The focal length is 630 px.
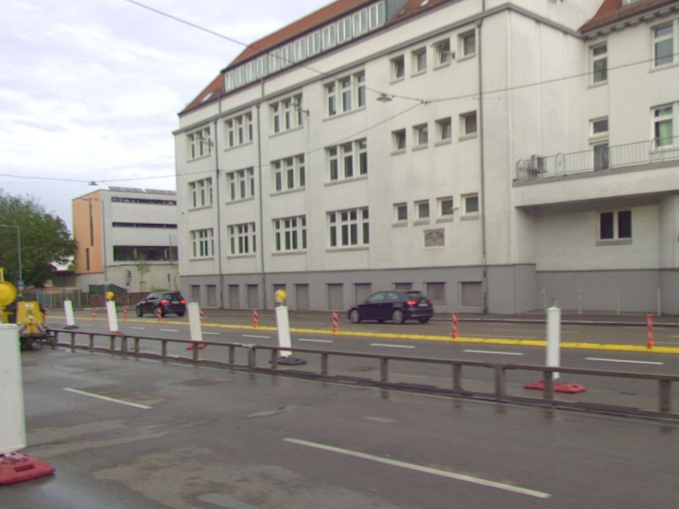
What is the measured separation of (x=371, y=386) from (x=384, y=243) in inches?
946

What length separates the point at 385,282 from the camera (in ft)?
113

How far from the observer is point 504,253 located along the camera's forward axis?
28.3 meters

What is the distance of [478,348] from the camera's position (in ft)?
50.5

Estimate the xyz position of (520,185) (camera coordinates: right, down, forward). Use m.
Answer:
(8.23, -3.06, 28.53)

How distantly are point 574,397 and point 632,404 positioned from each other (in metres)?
0.84

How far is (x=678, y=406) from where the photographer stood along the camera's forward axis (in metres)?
8.29

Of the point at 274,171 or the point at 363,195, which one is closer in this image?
the point at 363,195

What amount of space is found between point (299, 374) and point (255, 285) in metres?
31.2

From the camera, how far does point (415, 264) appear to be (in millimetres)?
32575

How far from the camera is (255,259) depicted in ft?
146

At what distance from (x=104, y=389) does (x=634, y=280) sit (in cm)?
2180

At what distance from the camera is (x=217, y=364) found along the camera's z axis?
51.2 feet

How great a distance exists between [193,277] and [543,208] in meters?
31.4

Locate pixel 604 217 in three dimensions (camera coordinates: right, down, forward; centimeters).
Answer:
(1147, -155, 2692)

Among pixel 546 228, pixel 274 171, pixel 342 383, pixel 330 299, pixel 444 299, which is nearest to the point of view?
pixel 342 383

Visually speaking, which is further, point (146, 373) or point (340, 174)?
point (340, 174)

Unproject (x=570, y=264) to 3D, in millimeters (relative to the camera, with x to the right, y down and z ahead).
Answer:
(10346, 432, 27839)

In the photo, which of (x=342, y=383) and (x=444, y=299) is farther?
(x=444, y=299)

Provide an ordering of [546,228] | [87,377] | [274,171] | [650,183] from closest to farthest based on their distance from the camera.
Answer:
[87,377] < [650,183] < [546,228] < [274,171]

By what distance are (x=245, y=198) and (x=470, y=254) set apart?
2395 cm

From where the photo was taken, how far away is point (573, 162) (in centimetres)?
3128

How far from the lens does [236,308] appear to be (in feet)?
152
